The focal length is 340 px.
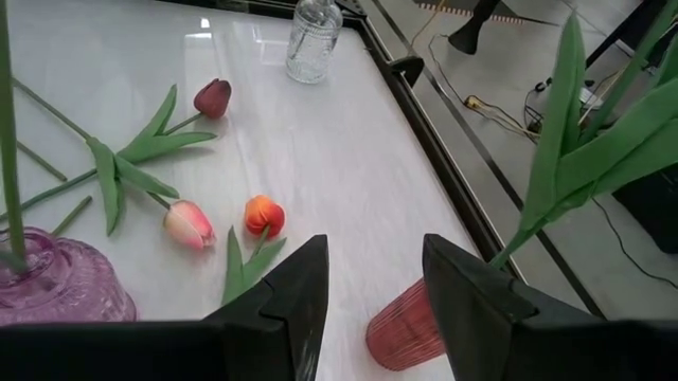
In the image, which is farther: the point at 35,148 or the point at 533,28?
the point at 533,28

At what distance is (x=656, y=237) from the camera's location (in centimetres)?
202.5

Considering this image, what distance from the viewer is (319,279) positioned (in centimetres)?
8.2

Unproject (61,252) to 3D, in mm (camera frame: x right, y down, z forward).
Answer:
(-143, 30, 171)

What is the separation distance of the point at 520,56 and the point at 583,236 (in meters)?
2.054

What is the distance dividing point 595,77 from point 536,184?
3.630 metres

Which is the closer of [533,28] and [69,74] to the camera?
[69,74]

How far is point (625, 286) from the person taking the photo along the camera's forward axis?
1708 millimetres

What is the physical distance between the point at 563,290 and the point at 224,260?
1.724 m

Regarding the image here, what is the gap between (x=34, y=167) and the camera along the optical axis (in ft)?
0.989

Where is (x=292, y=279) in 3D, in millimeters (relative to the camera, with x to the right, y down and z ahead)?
(-11, 19, 72)

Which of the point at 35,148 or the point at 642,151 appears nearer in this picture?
the point at 642,151

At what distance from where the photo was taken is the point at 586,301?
5.129 feet

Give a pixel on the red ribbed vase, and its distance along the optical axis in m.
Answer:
[408,328], 0.246 m

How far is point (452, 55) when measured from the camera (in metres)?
2.758

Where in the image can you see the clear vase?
(315,37)

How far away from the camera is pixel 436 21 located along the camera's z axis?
122.56 inches

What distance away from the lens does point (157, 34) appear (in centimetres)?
46.6

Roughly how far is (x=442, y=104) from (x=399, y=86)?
6.010 feet
